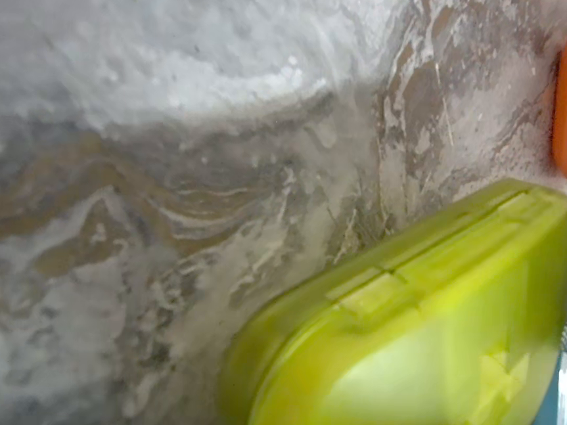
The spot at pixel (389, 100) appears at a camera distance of 118 millimetres.
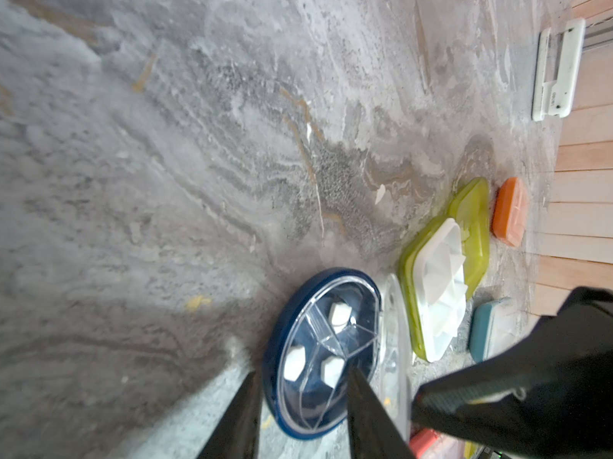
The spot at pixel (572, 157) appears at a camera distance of 592 millimetres.
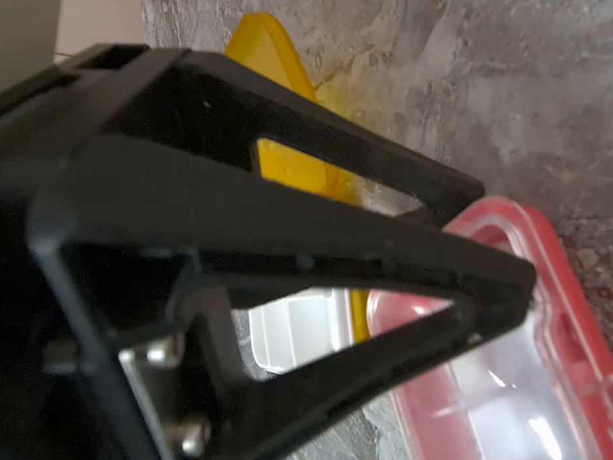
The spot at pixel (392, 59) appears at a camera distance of 156 millimetres.
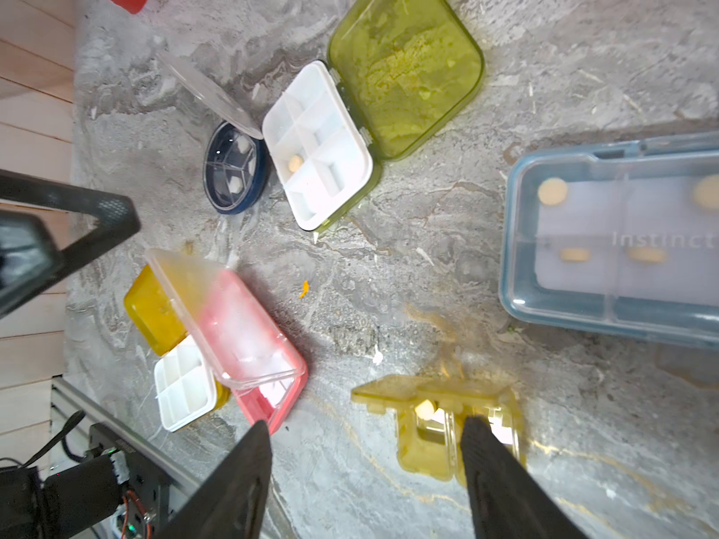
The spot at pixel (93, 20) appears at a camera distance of 481 millimetres.
